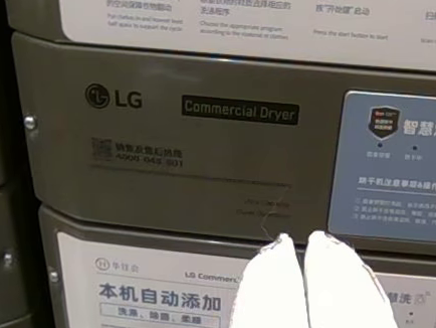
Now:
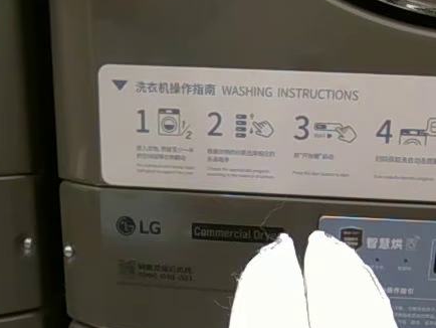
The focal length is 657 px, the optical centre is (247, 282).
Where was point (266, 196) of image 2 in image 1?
[277, 63]
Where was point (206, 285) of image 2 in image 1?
[200, 172]
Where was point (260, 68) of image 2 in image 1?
out of view
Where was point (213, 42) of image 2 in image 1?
out of view
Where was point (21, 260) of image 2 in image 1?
out of view
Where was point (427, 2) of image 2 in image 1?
out of view
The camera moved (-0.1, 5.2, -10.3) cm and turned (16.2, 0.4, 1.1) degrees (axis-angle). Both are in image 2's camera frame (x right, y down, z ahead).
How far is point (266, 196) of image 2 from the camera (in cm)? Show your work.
In image 1: (277, 63)
Lens distortion: small
Without the rotation = (277, 63) rotated by (-16.2, -0.4, -1.1) degrees = (269, 256)
Shift in y = 256 - 196 = 60 px
Pixels from centre = 256 - 282 = -26 px
Depth = (focal length · move down - pixels from centre · move ahead) / shift = (657 · 5.2 - (-26) · (-10.3)) / 60 = (3416.4 - 267.8) / 60 = 3148.6 / 60 = 52.5 cm
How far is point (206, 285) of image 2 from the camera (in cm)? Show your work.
In image 1: (200, 172)
Lens distortion: small
Without the rotation = (200, 172) rotated by (-16.2, -0.4, -1.1) degrees = (195, 360)
Shift in y = 360 - 285 = 75 px
Pixels from centre = 360 - 282 = 78 px
Depth = (focal length · move down - pixels from centre · move ahead) / shift = (657 · 5.2 - 78 · (-10.3)) / 75 = (3416.4 - (-803.4)) / 75 = 4219.8 / 75 = 56.3 cm
